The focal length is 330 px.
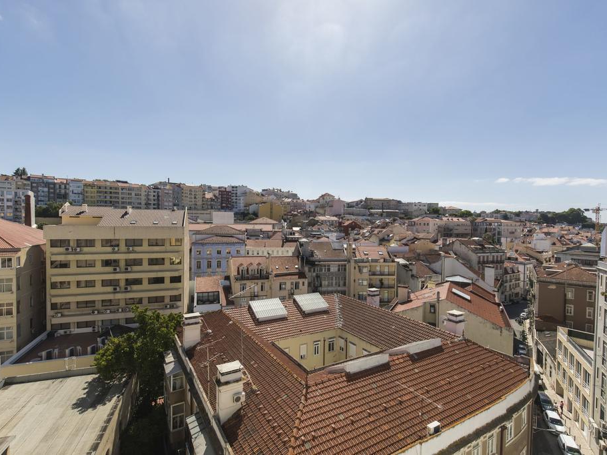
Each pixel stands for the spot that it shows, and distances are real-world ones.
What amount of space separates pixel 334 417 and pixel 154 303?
3276 cm

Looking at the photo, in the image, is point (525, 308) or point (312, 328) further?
point (525, 308)

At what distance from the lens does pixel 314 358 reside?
22116mm

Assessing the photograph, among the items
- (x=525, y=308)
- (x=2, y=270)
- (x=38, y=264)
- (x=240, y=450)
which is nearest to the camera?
(x=240, y=450)

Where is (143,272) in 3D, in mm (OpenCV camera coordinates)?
(-18566, 5234, 38002)

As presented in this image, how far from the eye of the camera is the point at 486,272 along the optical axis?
5577cm

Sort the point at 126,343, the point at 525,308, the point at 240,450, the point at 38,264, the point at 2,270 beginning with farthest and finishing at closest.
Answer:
the point at 525,308 > the point at 38,264 > the point at 2,270 > the point at 126,343 > the point at 240,450

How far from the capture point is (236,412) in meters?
13.3

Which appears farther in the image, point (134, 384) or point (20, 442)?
point (134, 384)

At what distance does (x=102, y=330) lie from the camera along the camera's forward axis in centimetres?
3645

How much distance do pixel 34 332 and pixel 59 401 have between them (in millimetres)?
17232

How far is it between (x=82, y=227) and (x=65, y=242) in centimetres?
243

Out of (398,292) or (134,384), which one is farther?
(398,292)

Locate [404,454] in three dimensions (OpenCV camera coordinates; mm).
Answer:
(3276, 7337, 10594)

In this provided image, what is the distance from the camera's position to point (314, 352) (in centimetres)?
2229

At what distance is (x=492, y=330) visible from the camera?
1101 inches

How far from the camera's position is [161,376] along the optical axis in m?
23.9

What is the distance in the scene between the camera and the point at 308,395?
12.3 metres

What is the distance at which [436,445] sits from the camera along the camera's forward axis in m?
11.4

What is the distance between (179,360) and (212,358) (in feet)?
14.8

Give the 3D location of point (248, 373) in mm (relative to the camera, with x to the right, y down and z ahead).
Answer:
(-2620, 6939, 15523)

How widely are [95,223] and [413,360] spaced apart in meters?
40.7

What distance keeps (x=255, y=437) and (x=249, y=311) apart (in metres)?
11.9
